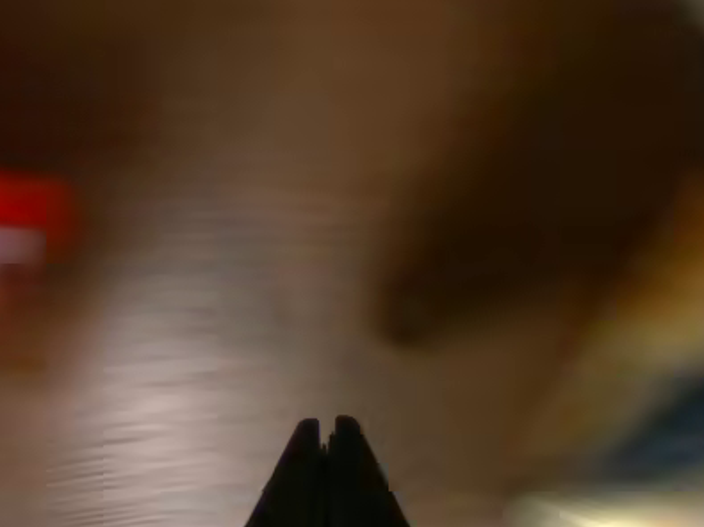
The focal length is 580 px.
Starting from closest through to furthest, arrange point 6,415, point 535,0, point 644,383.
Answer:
point 535,0, point 644,383, point 6,415

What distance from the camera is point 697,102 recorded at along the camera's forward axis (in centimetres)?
8.4

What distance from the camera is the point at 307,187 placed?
0.10 meters

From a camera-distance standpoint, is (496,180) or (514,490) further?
(514,490)

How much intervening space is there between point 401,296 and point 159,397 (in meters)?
0.06

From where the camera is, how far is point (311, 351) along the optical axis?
0.11m

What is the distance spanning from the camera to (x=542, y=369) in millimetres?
107

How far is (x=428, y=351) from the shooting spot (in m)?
0.11

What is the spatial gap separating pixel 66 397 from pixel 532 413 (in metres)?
0.10

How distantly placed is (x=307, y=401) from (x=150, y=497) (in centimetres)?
5.0

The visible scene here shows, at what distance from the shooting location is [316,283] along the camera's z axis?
0.10 meters

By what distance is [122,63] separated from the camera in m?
0.09

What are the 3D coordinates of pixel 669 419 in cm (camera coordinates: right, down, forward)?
(5.8, 2.9, 10.9)

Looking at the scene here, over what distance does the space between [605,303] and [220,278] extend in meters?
0.07

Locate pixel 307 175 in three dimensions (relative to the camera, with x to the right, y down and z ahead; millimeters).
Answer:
(-7, -15, 95)

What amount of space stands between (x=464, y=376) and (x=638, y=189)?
0.146 ft

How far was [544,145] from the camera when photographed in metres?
0.09

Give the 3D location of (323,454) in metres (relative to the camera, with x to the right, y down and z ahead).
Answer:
(-0.004, 0.026, 0.079)

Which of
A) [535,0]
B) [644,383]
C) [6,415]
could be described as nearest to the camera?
[535,0]

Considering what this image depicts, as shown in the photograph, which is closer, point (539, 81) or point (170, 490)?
point (539, 81)

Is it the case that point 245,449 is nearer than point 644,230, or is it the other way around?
point 644,230

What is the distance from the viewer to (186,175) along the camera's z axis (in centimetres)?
9.8

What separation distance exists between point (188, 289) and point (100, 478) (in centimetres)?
6.0
